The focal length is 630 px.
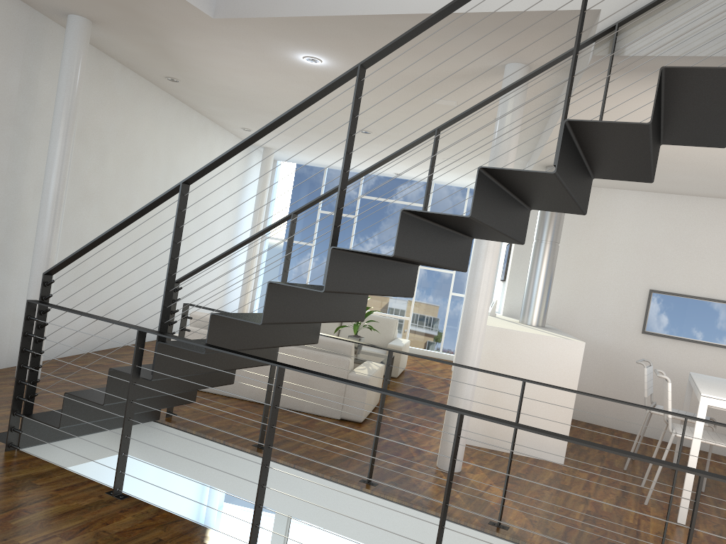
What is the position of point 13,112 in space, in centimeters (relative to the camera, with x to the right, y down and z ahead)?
(-225, -113, 405)

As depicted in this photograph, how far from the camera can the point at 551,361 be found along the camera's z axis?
428cm

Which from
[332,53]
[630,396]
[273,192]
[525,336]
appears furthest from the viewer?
[273,192]

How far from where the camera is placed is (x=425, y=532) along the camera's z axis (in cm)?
304

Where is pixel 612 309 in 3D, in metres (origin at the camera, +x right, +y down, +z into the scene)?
(2.32, 0.20, 5.83)

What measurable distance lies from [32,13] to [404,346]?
4404mm

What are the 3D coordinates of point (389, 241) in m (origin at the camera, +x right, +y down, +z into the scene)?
(0.38, -0.66, 8.92)

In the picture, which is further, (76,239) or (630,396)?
(630,396)

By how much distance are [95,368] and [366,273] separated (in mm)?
3099

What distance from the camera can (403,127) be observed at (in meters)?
5.71

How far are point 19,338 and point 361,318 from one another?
2.75 meters

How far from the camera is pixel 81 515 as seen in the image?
2.39 meters

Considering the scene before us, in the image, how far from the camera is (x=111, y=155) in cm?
518

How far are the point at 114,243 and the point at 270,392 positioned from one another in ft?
8.76

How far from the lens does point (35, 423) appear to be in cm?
300

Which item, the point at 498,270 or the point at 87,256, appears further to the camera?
the point at 498,270

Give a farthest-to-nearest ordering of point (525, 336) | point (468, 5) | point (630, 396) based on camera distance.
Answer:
point (630, 396) → point (525, 336) → point (468, 5)

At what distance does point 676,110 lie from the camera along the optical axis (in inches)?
86.4

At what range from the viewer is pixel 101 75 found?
487 cm

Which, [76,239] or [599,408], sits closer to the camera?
[76,239]

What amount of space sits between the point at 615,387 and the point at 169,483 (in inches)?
196

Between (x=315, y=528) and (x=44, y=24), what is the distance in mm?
3840

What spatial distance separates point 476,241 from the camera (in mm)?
3699
